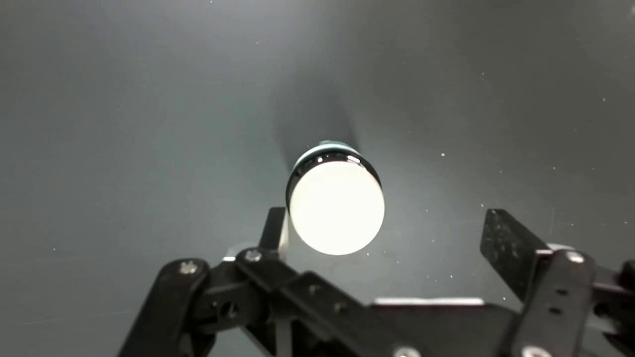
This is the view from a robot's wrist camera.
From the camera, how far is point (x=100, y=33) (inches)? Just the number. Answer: 11.6
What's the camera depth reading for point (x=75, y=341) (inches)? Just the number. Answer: 13.8
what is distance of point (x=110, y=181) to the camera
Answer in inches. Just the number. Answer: 12.6
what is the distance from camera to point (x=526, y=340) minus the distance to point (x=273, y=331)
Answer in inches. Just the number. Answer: -1.1
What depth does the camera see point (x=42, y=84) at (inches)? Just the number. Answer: 11.9
